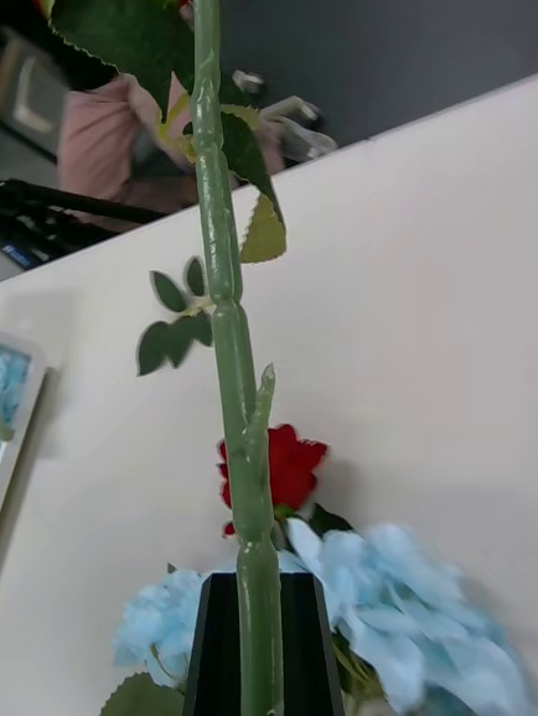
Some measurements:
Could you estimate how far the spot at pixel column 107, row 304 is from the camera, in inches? 26.1 inches.
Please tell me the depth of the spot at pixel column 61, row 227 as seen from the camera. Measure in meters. 0.991 meters.
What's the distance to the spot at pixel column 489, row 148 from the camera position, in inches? 14.9 inches.
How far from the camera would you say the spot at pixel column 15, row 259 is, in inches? 39.9 inches.
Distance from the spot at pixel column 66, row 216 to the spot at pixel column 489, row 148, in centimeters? 86.3 centimeters.
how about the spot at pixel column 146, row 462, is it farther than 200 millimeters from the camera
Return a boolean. True
